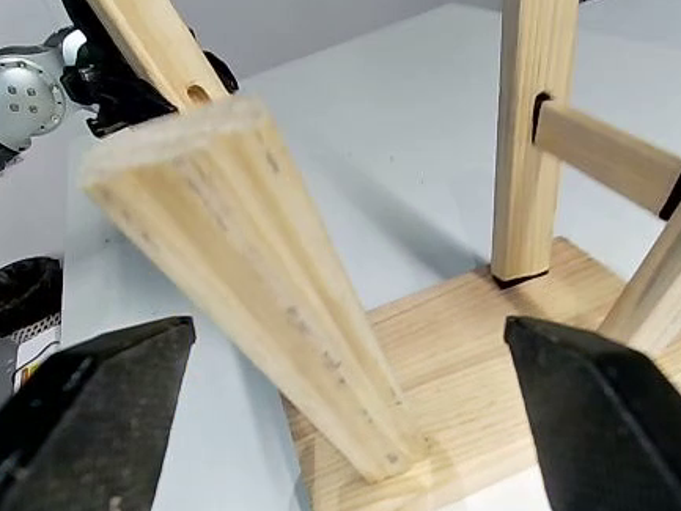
Measure how far pixel 648,194 and pixel 368,502 are from each other. I need it in centimetres. -> 19.2 centimeters
Estimate the distance from the camera to pixel 449,233. I need it in centimetres. -> 41.7 centimeters
What's the distance to pixel 30,65 from the camera position, in centimetres? -> 37.2 centimeters
